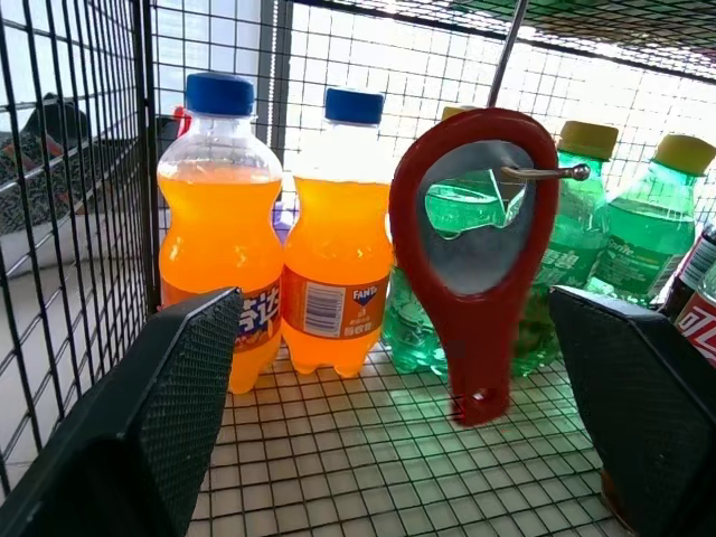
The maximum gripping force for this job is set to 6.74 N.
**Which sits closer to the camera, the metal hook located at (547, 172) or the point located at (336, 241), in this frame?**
The metal hook

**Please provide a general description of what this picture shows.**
A red item with a grey centre hangs on a metal hook between two black gripper fingers, with a row of bottled drinks behind it in a black wire mesh enclosure.

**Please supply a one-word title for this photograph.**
Beverages

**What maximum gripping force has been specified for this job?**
The maximum gripping force is set to 6.74 N.

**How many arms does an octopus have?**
An octopus has eight arms.

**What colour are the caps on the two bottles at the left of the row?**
Dark blue

